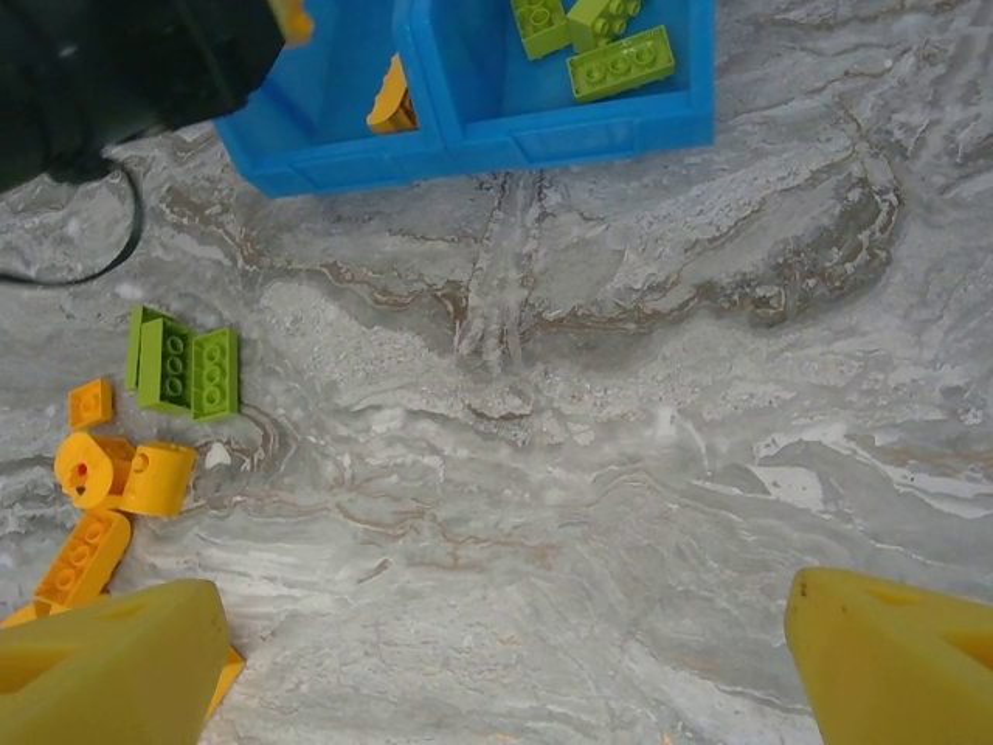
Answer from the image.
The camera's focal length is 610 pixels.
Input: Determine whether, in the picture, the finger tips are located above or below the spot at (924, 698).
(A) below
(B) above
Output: B
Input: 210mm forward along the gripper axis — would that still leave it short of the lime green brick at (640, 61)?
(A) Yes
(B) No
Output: A
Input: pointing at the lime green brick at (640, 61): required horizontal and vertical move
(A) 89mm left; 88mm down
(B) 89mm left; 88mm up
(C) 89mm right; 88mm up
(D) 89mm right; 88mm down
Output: C
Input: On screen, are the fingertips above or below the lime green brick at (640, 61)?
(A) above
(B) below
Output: B
